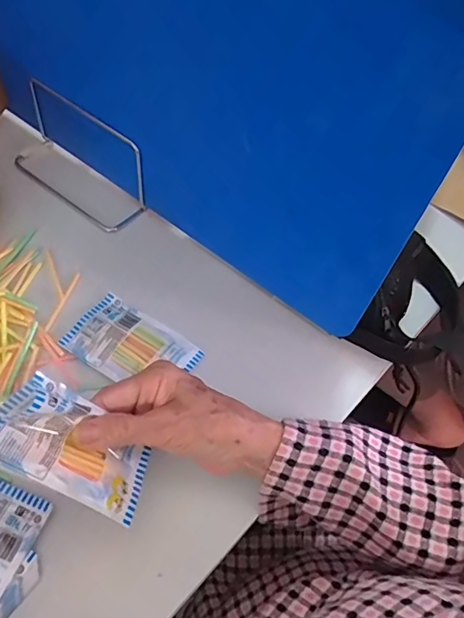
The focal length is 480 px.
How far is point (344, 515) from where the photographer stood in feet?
1.081

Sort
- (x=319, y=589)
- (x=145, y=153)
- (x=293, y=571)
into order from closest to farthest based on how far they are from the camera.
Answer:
(x=319, y=589)
(x=293, y=571)
(x=145, y=153)

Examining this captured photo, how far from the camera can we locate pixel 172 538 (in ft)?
1.122

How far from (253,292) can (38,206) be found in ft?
0.770

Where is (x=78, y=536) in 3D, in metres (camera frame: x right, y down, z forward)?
(-0.106, 0.156, 0.331)

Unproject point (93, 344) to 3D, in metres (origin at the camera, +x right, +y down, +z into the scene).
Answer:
(-0.115, 0.029, 0.399)

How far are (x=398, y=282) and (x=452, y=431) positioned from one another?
2.295 ft

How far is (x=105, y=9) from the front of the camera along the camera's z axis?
378mm

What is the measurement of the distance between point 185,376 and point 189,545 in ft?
0.412

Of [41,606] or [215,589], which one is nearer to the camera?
[41,606]

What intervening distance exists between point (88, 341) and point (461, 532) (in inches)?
12.08

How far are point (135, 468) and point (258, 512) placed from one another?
95 millimetres

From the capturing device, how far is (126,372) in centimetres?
38.7

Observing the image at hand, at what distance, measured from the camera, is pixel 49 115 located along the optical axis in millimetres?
495

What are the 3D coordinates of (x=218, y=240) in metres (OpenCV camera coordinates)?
(-0.014, -0.069, 0.481)

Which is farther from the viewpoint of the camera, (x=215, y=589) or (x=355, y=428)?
(x=215, y=589)

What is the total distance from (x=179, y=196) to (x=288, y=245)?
0.120m

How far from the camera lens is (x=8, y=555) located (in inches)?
12.40

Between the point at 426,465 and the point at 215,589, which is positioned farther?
the point at 215,589

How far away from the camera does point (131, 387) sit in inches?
12.32

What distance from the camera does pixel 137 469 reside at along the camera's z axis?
322mm

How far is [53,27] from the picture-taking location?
0.411 metres

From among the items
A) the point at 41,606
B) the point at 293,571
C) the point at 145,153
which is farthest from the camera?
the point at 145,153
